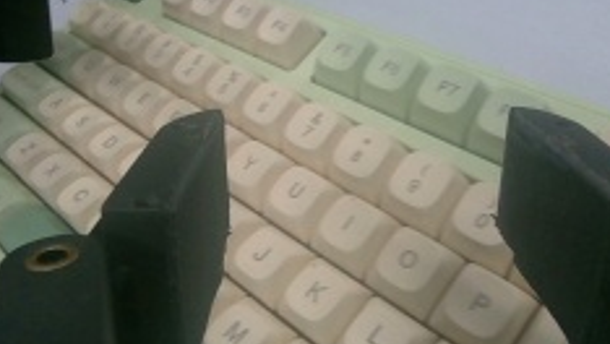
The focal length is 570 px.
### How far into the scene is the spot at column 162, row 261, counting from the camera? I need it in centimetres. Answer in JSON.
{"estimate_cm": 7.0}

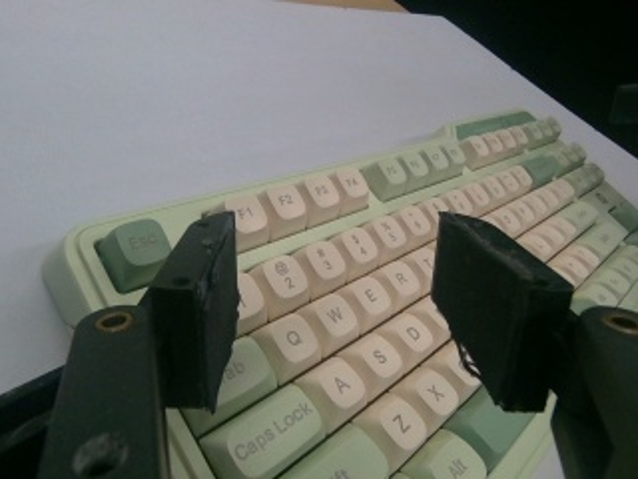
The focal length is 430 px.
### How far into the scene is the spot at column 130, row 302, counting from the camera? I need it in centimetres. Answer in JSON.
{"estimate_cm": 12.2}

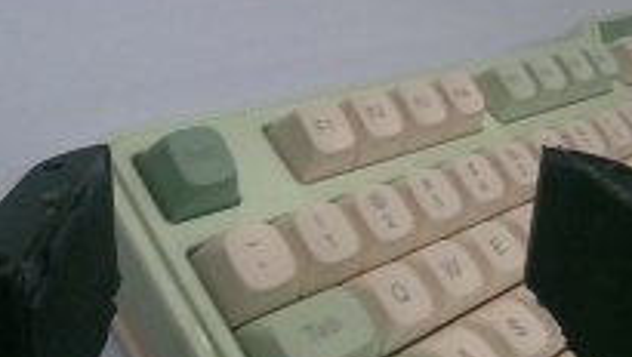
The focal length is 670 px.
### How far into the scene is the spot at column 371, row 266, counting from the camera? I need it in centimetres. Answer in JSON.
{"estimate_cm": 15.6}

